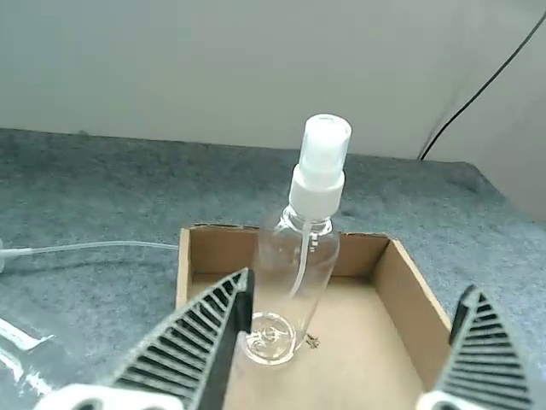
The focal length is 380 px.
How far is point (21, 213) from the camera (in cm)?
28.5
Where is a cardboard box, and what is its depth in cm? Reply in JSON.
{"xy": [380, 325], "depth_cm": 26.7}
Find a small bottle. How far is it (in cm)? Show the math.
Pixel: (296, 251)
Edges: (262, 228), (338, 253)
Size in pixels = sqrt((338 - 262)^2 + (253 - 228)^2) = 80 px
True size ≈ 4.0 cm
Distance from the camera = focal length * true size / size in pixels = 380 * 4.0 / 80 = 19.0 cm
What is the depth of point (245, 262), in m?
0.272
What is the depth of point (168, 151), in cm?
40.4
